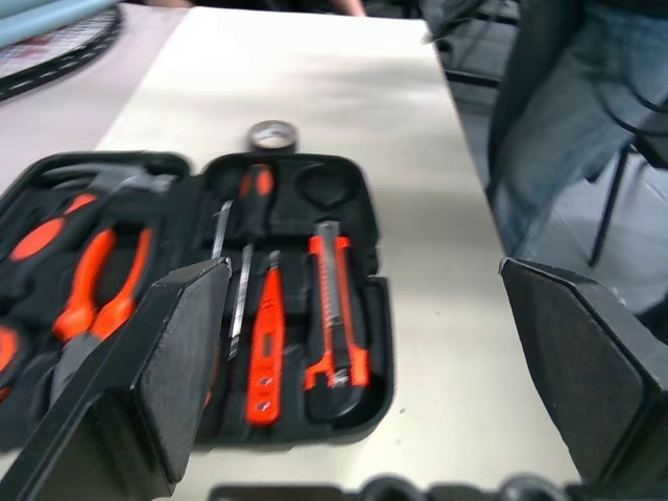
Jaw opening for the red tester pen @ [263, 344] (centimetres)? Leave out the unit.
Answer: 2.0
what is distance of the red tester pen @ [263, 344] to the camera
Give it in centimetres. Leave out the unit.
Answer: 25.0
Please tell me the depth of the utility knife @ [335, 314] as seen from the camera. Give it in centimetres. Leave out the unit.
Answer: 26.8
